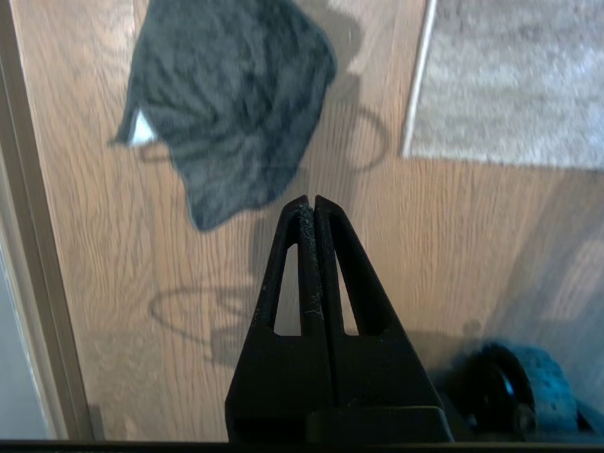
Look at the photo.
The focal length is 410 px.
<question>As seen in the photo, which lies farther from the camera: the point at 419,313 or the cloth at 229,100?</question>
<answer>The point at 419,313, I'd say.</answer>
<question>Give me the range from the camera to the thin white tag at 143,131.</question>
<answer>16.5 inches or so.</answer>
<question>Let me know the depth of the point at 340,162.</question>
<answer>Around 18.5 inches.</answer>
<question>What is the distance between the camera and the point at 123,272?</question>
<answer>About 20.1 inches from the camera.</answer>
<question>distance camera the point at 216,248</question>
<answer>19.9 inches or so.</answer>
